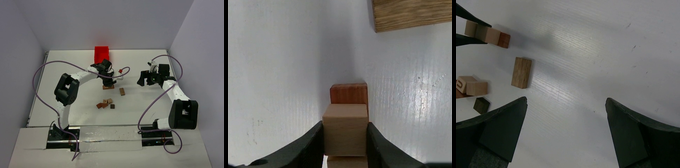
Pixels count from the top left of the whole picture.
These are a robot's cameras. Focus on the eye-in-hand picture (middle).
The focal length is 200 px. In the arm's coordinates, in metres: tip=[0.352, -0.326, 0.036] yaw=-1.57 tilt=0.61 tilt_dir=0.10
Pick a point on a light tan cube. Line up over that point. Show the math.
Light tan cube: at (345, 126)
Spot straight below the gripper: (345, 125)
Error right in the image ≈ 0.001 m
Error up in the image ≈ 0.007 m
Image right, in the arm's axes = (cos(yaw), sin(yaw)) = (cos(-1.57), sin(-1.57)) = (0.001, -1.000)
Image up, in the arm's axes = (-sin(yaw), cos(yaw)) = (1.000, 0.001)
Move = error right * image right + error up * image up = 0.001 * (0.001, -1.000) + 0.007 * (1.000, 0.001) = (0.007, -0.001) m
New position = tip + move = (0.352, -0.326) + (0.007, -0.001) = (0.359, -0.327) m
Length of the move = sqrt(0.007^2 + (-0.001)^2) = 0.007 m
Lined up already (within 0.02 m)? 0.007 < 0.02, so yes
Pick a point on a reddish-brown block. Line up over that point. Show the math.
Reddish-brown block: at (349, 92)
Spot straight below the gripper: (345, 125)
Error right in the image ≈ 0.001 m
Error up in the image ≈ 0.022 m
Image right, in the arm's axes = (cos(yaw), sin(yaw)) = (cos(-1.57), sin(-1.57)) = (0.001, -1.000)
Image up, in the arm's axes = (-sin(yaw), cos(yaw)) = (1.000, 0.001)
Move = error right * image right + error up * image up = 0.001 * (0.001, -1.000) + 0.022 * (1.000, 0.001) = (0.022, -0.001) m
New position = tip + move = (0.352, -0.326) + (0.022, -0.001) = (0.374, -0.327) m
Length of the move = sqrt(0.022^2 + (-0.001)^2) = 0.022 m
Lined up already (within 0.02 m)? 0.022 >= 0.02, so no
